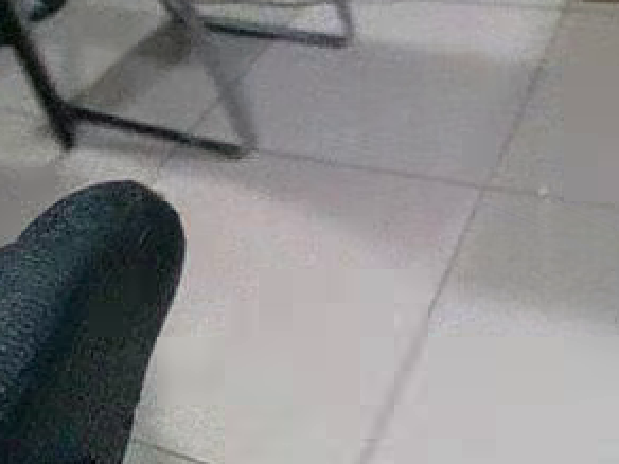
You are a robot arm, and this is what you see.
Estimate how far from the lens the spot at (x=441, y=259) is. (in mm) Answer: Around 1192 mm.
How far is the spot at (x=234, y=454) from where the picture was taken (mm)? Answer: About 1037 mm from the camera.
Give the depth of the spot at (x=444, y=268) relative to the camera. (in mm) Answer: About 1181 mm from the camera.
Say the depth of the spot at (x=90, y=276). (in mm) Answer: Close to 78 mm.
